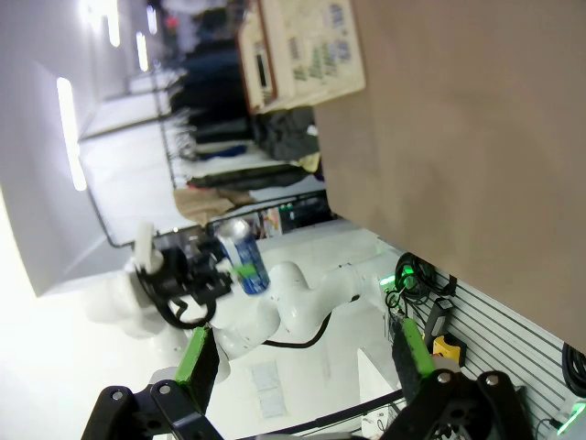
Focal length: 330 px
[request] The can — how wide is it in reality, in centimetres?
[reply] 4.5 centimeters
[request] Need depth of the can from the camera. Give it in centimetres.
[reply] 49.4 centimeters
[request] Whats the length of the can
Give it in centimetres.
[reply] 13.1 centimeters
